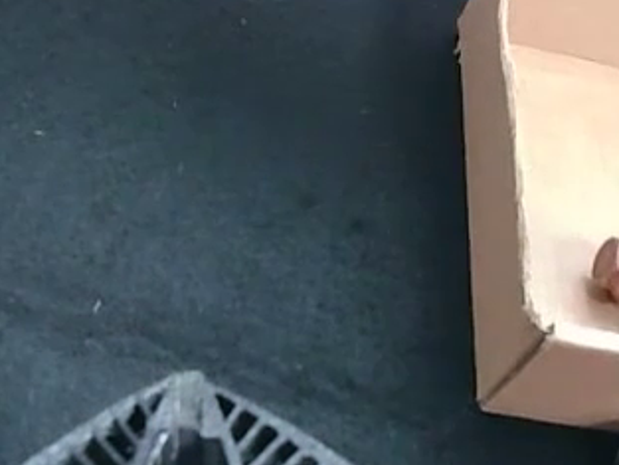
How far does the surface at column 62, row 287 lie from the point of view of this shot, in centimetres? Around 22.5 centimetres
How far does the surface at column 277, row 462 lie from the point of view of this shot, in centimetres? Around 11.1 centimetres
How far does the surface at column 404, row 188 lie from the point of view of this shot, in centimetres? Around 27.5 centimetres
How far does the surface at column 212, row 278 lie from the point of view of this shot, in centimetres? Around 23.8 centimetres
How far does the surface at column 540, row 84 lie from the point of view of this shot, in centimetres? Around 31.8 centimetres
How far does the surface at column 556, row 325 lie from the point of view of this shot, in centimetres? Around 19.8 centimetres
